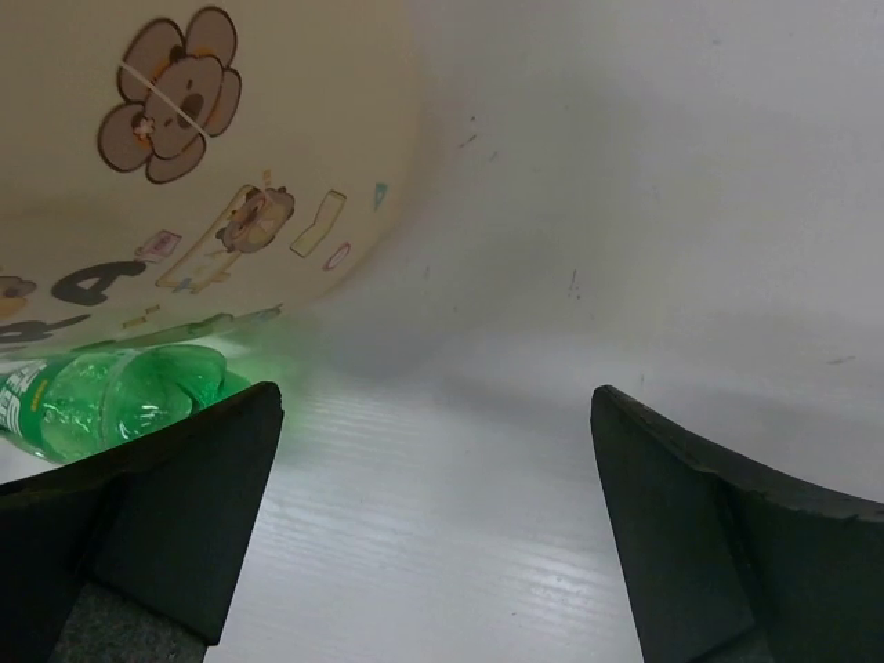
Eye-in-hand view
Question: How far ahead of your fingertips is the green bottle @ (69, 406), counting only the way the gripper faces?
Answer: 3.7 cm

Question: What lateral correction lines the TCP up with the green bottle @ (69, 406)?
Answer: left by 15.6 cm

